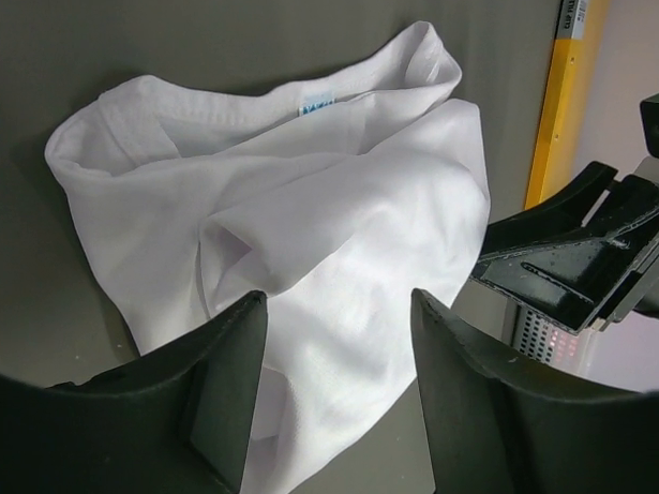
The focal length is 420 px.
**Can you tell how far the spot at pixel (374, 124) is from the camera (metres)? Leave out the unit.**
0.231

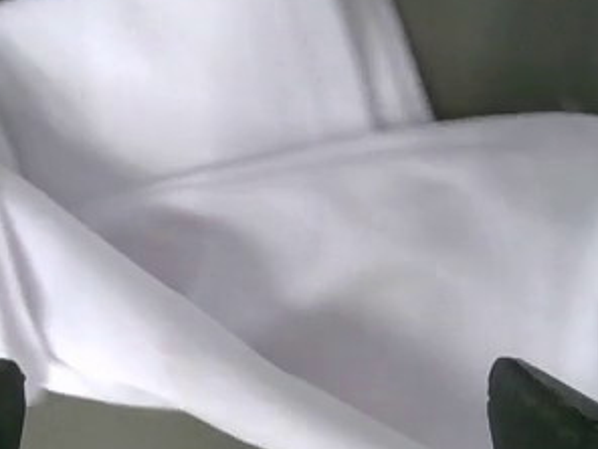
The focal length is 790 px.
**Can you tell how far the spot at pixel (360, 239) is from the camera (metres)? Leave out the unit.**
0.205

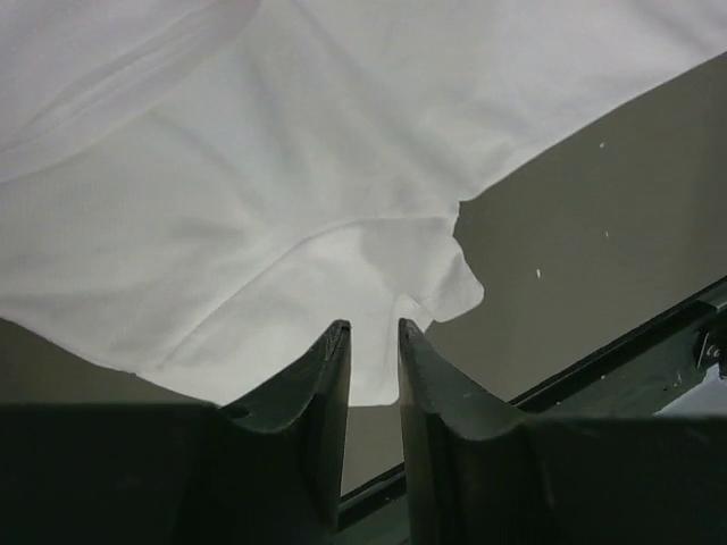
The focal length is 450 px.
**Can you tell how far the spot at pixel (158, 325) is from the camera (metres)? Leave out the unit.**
0.207

